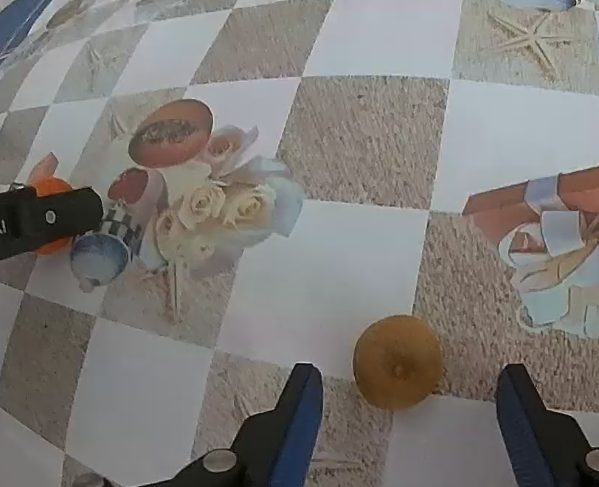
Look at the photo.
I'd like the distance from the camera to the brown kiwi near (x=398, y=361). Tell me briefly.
Around 11.5 cm.
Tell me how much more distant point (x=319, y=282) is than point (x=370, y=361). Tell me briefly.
Estimated 3.7 cm.
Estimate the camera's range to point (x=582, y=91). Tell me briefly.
Roughly 15.0 cm.
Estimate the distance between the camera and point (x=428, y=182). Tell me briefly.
15.6 cm or so.
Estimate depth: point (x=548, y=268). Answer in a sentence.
It's 12.9 cm away.
